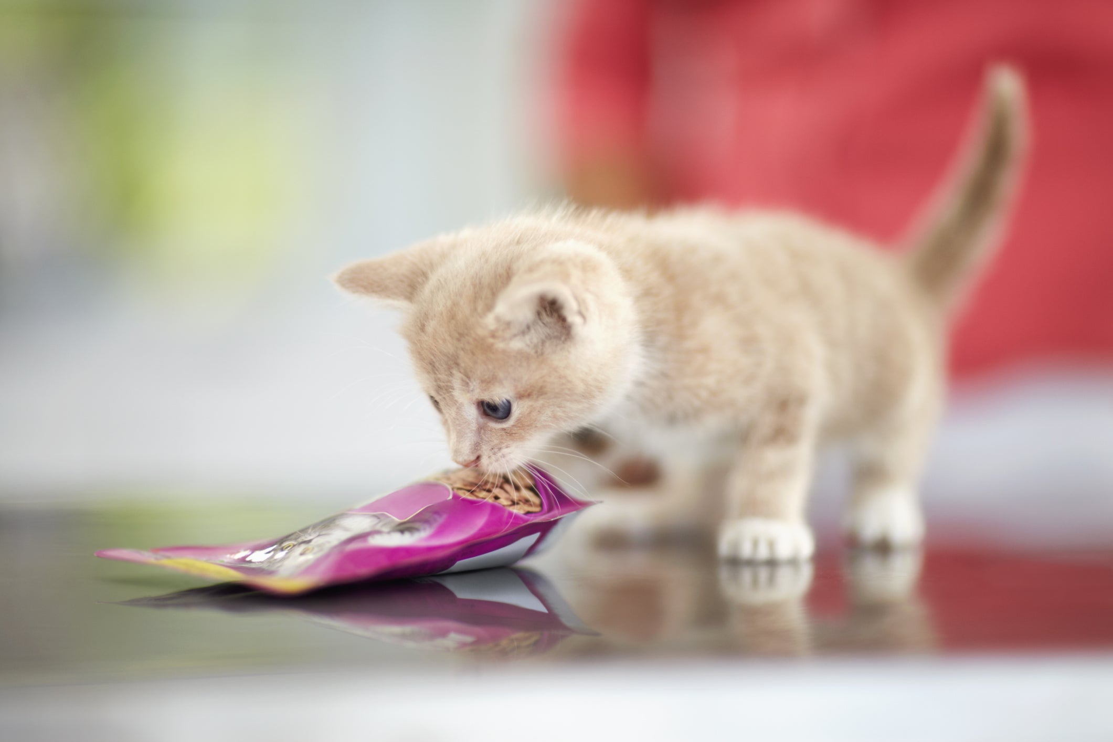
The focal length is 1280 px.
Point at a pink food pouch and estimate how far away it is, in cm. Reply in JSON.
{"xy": [391, 536], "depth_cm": 28.7}
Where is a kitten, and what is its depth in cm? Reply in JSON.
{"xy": [708, 339], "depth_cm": 36.1}
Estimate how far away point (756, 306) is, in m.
0.371
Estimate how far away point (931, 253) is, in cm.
45.2
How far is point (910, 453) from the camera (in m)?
0.420
